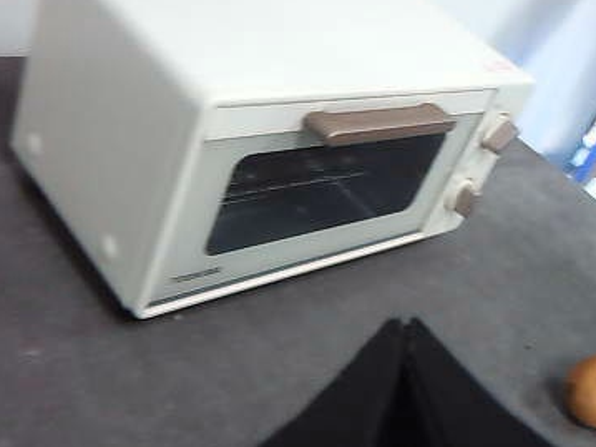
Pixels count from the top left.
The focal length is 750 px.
[request] Is the gripper's aim off the oven at <266, 132> by no more than 40 mm? Reply YES or NO.
[reply] NO
[request] What depth does the camera see the oven at <266, 132> at, in mm? A rough figure will do.
[reply] Judging by eye, the oven at <266, 132> is 473 mm from the camera.
